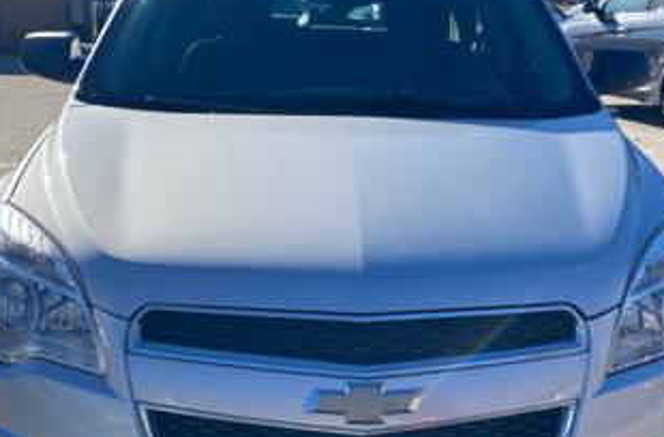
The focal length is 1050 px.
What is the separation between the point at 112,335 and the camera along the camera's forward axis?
203 centimetres

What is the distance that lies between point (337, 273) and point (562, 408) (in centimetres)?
51

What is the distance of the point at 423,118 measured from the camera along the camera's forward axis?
302cm

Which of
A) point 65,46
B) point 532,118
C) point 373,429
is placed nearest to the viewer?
point 373,429

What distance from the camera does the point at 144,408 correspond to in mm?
1982

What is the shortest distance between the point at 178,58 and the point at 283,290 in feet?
5.10

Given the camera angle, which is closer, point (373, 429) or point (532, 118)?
point (373, 429)

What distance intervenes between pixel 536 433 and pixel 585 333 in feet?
0.73

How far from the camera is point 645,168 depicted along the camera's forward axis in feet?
9.22

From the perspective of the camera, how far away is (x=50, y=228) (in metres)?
2.26

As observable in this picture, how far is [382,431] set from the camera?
1.96m

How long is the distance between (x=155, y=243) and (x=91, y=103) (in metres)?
1.10

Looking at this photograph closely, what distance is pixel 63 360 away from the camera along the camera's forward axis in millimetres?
2077

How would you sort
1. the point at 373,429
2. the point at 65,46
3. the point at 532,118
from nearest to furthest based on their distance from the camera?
the point at 373,429
the point at 532,118
the point at 65,46

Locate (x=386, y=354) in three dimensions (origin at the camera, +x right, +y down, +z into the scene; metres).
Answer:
(0.10, 0.26, 1.98)

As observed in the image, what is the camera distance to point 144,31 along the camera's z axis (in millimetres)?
3483

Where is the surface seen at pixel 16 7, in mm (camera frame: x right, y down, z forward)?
(-6830, -4557, 23460)

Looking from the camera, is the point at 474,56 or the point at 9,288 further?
the point at 474,56

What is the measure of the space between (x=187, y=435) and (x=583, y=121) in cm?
160

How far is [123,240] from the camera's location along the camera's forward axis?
7.10 feet

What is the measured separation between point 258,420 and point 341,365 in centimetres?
19

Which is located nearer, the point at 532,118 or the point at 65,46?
the point at 532,118

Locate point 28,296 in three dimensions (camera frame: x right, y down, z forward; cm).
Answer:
(-61, 16, 217)
